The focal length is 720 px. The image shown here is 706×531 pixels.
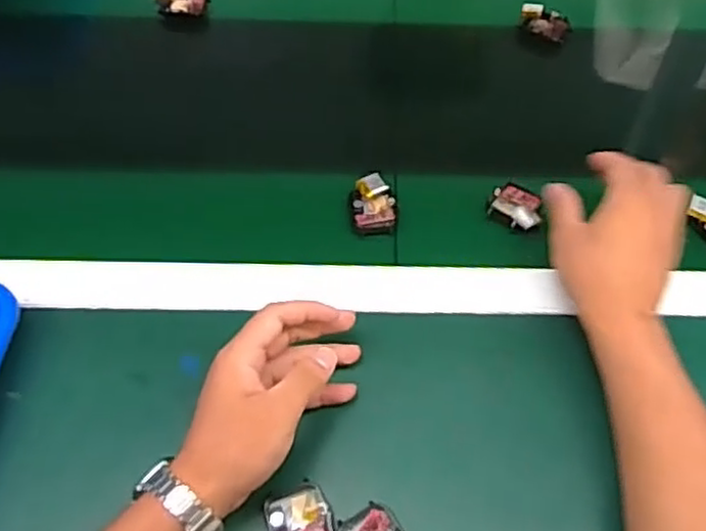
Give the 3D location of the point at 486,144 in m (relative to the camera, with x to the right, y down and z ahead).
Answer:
(0.291, -0.261, 1.549)

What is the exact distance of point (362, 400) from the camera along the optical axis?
1.607 ft

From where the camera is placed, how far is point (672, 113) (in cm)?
92.5

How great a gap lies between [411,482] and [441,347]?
95 mm

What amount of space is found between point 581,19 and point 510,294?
111.9cm

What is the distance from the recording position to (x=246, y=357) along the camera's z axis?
0.434 metres

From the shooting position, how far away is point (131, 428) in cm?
49.7

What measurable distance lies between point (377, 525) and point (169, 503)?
4.81 inches

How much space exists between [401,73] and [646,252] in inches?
41.09

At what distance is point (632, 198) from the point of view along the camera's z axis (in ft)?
1.577

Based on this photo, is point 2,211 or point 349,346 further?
point 2,211

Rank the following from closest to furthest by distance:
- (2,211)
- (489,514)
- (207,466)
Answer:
(207,466), (489,514), (2,211)

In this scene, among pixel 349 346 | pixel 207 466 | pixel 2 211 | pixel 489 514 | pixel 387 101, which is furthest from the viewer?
pixel 387 101

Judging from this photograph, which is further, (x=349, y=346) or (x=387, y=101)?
(x=387, y=101)

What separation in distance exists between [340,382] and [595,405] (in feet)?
0.555

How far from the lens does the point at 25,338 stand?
0.512m

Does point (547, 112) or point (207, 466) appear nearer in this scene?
point (207, 466)

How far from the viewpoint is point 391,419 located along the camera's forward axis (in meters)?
0.484

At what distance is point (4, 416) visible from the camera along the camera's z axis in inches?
19.21

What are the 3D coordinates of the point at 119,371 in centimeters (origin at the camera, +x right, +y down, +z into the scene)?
(-16.2, 7.4, 51.1)

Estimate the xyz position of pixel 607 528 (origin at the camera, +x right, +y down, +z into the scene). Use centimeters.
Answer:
(15.6, 16.1, 43.2)

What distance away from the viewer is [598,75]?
59.42 inches

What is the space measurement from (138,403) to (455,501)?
0.737 ft
